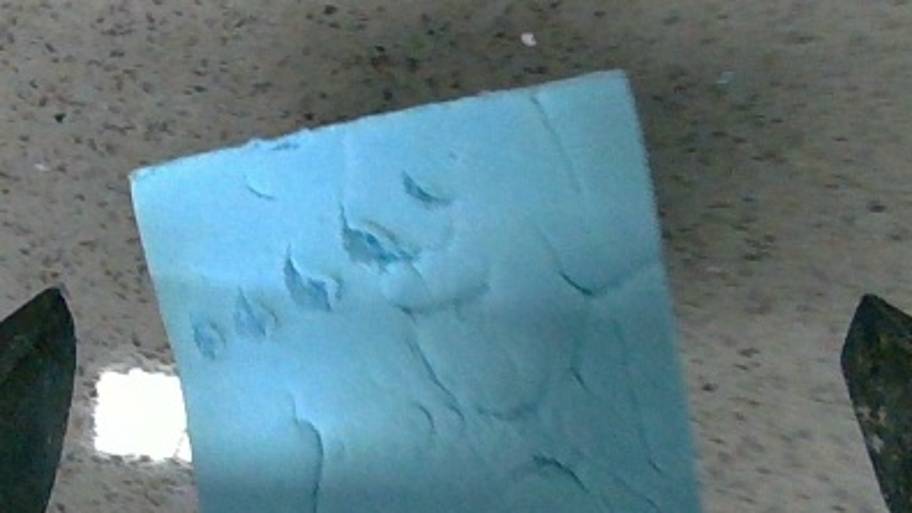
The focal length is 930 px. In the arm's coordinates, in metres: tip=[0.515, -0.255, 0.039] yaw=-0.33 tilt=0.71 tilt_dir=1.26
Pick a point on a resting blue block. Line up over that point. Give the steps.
Resting blue block: pixel (416, 299)
Spot straight below the gripper: (446, 355)
Error right in the picture ~ -0.004 m
Error up in the picture ~ 0.006 m
Picture right, in the arm's axes = (cos(yaw), sin(yaw)) = (cos(-0.33), sin(-0.33)) = (0.946, -0.324)
Picture up, in the arm's axes = (-sin(yaw), cos(yaw)) = (0.324, 0.946)
Move = error right * picture right + error up * picture up = -0.004 * (0.946, -0.324) + 0.006 * (0.324, 0.946) = (-0.002, 0.007) m
Goal = tip + move = (0.515, -0.255) + (-0.002, 0.007) = (0.513, -0.248) m
Distance to move = sqrt((-0.002)**2 + 0.007**2) = 0.007 m
Lined up before the move (within 0.02 m)? 0.007 < 0.02, so yes
